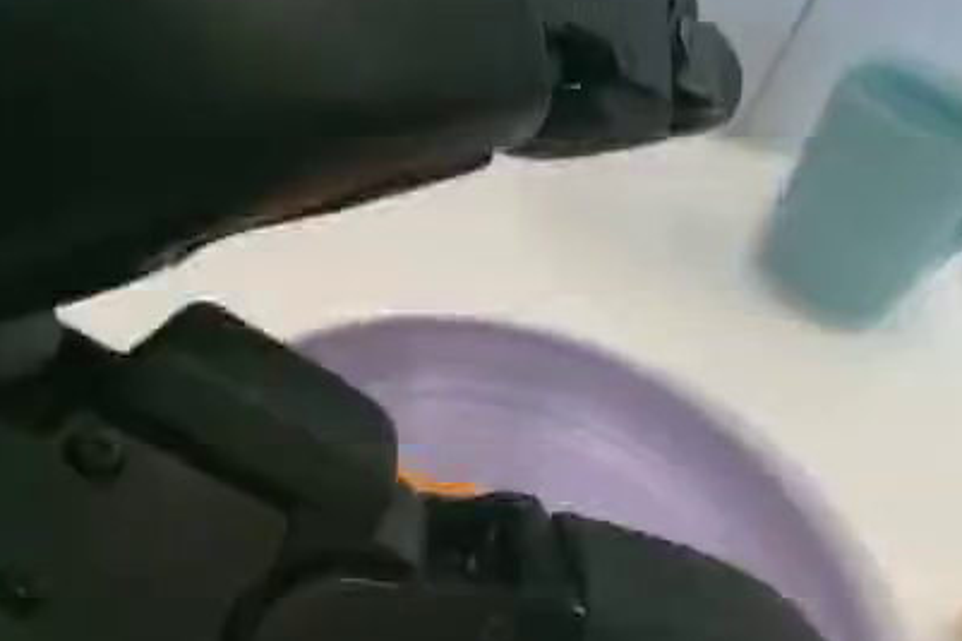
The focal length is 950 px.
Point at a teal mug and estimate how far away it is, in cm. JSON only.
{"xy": [888, 188], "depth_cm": 35.9}
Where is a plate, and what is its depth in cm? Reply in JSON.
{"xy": [768, 502], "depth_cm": 28.0}
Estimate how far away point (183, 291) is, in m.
0.309
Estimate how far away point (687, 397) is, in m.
0.289
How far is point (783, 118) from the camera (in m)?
0.510
